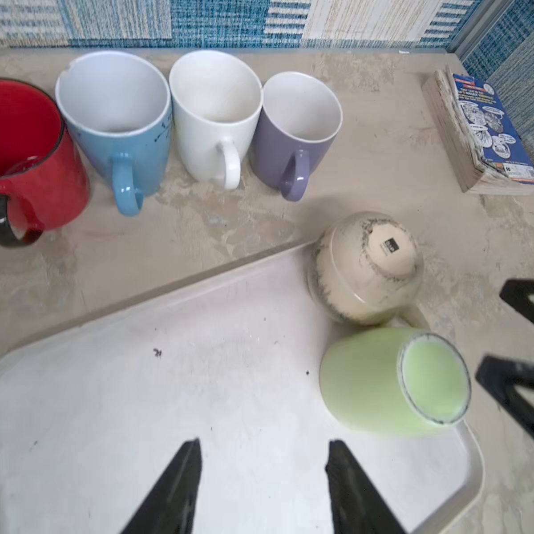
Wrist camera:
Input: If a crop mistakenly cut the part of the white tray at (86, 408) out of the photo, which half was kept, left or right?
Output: right
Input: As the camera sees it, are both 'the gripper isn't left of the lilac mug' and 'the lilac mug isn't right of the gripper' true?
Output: no
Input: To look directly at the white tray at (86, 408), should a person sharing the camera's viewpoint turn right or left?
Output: left
